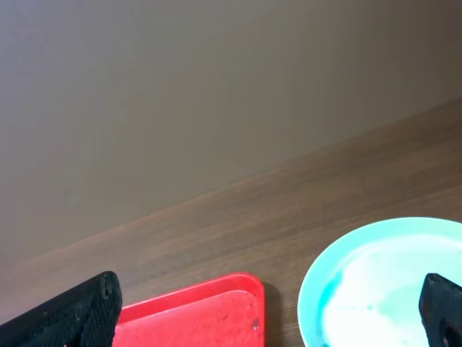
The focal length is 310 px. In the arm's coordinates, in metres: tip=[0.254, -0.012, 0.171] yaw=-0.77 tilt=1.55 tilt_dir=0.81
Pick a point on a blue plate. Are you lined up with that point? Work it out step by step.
Blue plate: at (357, 308)
Going straight down, the gripper lands: below the picture
Gap right in the picture ≈ 0.015 m
Gap up in the picture ≈ 0.126 m
Picture right, in the arm's axes = (cos(yaw), sin(yaw)) = (cos(-0.77), sin(-0.77)) = (0.718, -0.696)
Picture up, in the arm's axes = (-sin(yaw), cos(yaw)) = (0.696, 0.718)
Move = gap right × picture right + gap up × picture up = 0.015 × (0.718, -0.696) + 0.126 × (0.696, 0.718) = (0.098, 0.080) m
New position = tip + move = (0.254, -0.012) + (0.098, 0.080) = (0.352, 0.068) m
Length of the move = √(0.098² + 0.080²) = 0.127 m
Lined up (within 0.02 m)? 0.127 ≥ 0.02, so no
